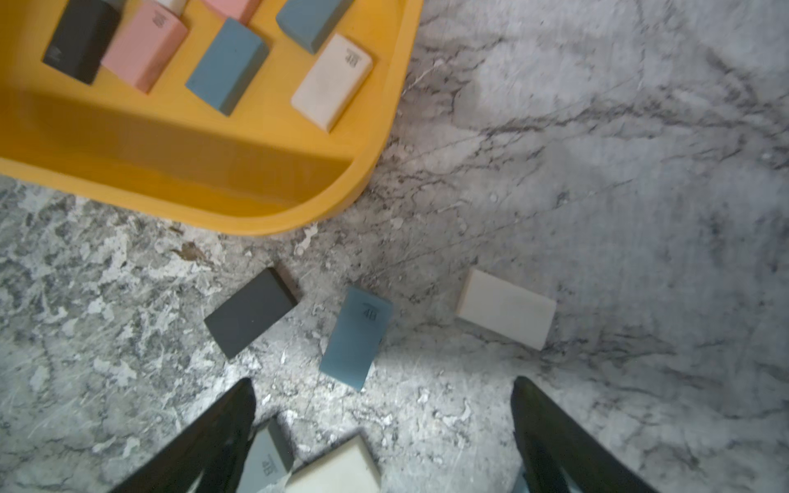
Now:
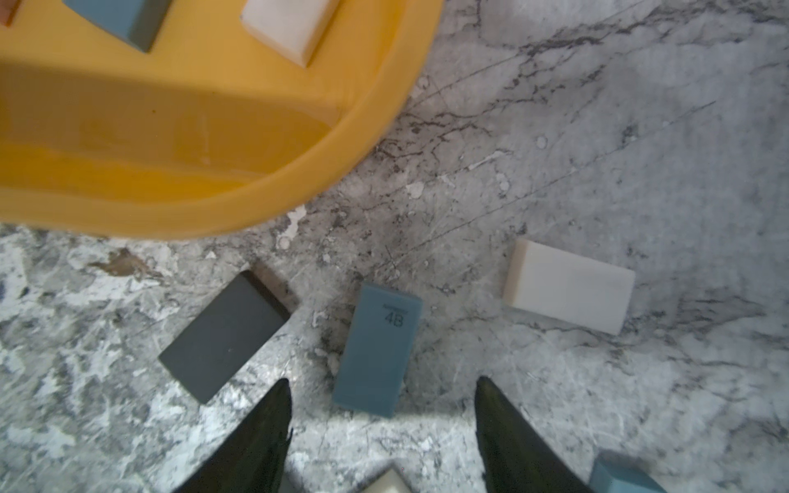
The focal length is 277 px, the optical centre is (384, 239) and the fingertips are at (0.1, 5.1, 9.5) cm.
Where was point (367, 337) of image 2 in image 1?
[348, 326]
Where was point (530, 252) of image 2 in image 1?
[474, 276]
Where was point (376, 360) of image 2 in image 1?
[354, 344]
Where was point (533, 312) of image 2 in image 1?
[476, 323]
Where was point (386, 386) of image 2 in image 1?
[358, 367]
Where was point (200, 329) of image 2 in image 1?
[233, 305]
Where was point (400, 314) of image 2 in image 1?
[374, 311]
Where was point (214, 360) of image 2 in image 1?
[240, 330]
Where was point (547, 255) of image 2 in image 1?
[486, 280]
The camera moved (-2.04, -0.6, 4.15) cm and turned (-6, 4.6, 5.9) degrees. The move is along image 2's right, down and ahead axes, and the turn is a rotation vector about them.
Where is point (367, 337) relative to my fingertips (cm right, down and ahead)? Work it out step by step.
Same point in image 1: (348, 326)
Lens distortion: small
Without the rotation = (348, 326) rotated by (6, -4.6, -5.9) degrees = (334, 300)
Disparity in y = 300 - 337 = -37 px
Pixels from centre = 300 - 239 = 61 px
Depth = (focal length · move down - pixels from centre · move ahead) / disparity = (277 · (-0.6) - 61 · 4.15) / (-37) = (-166.2 - 253.15) / (-37) = -419.35 / (-37) = 11.3 cm
Right of the camera ≈ -0.7 cm
Down from the camera ≈ 3.7 cm
From the fingertips = (right, down, depth) - fingertips = (-0.7, 3.7, 11.3) - (0.1, 5.1, 9.5) = (-0.8, -1.4, 1.8) cm
Would closing now pinch that exact spot? no
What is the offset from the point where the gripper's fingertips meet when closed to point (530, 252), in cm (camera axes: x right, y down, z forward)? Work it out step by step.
Same point in image 1: (474, 276)
Lens distortion: small
Without the rotation = (474, 276) rotated by (6, -4.6, -5.9) degrees = (451, 238)
Disparity in x = 451 - 530 = -79 px
Pixels from centre = 451 - 384 = 67 px
Depth = (focal length · move right - pixels from centre · move ahead) / disparity = (277 · (-2.04) - 67 · 4.15) / (-79) = (-565.08 - 278.05) / (-79) = -843.13 / (-79) = 10.7 cm
Right of the camera = (x - centre x) · depth / focal length = (530 - 384) · 10.7 / 277 = 5.6 cm
Down from the camera = (y - centre y) · depth / focal length = (252 - 239) · 10.7 / 277 = 0.5 cm
From the fingertips = (right, down, depth) - fingertips = (5.6, 0.5, 10.7) - (0.1, 5.1, 9.5) = (5.5, -4.6, 1.2) cm
Would closing now pinch that exact spot? no
